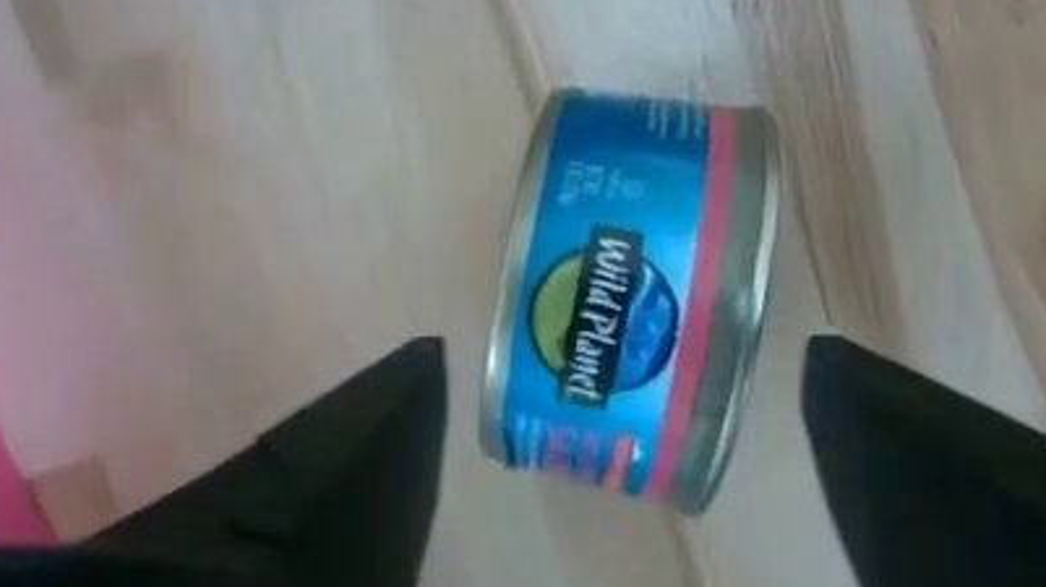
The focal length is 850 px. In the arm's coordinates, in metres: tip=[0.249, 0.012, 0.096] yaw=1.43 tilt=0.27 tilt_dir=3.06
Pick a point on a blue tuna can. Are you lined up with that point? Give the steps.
Blue tuna can: at (624, 340)
Spot straight below the gripper: (620, 321)
Offset right in the image: about 0.000 m
Offset up in the image: about -0.003 m
Image right, in the arm's axes = (cos(yaw), sin(yaw)) = (cos(1.43), sin(1.43)) = (0.140, 0.990)
Image up, in the arm's axes = (-sin(yaw), cos(yaw)) = (-0.990, 0.140)
Move = offset right * image right + offset up * image up = 0.000 * (0.140, 0.990) + (-0.003) * (-0.990, 0.140) = (0.003, 0.000) m
Goal = tip + move = (0.249, 0.012) + (0.003, 0.000) = (0.252, 0.012) m
Distance to move = sqrt(0.003^2 + 0.000^2) = 0.003 m
Lined up (within 0.02 m)? 0.003 < 0.02, so yes
